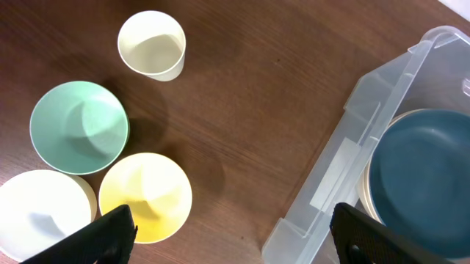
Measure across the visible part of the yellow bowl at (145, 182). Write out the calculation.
Actual size: about 12.2 cm
Edges: (112, 166), (182, 224)
Size in the image = sqrt((182 - 112)^2 + (224 - 166)^2) = 91 px
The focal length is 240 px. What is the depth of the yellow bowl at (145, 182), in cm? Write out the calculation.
Distance = focal length * actual size / size in the image = 240 * 12.2 / 91 = 32.2 cm
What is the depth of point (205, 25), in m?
0.371
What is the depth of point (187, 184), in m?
0.336
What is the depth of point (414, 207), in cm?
37.1
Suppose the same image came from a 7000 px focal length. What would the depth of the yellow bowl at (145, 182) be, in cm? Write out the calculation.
Distance = focal length * actual size / size in the image = 7000 * 12.2 / 91 = 938.5 cm
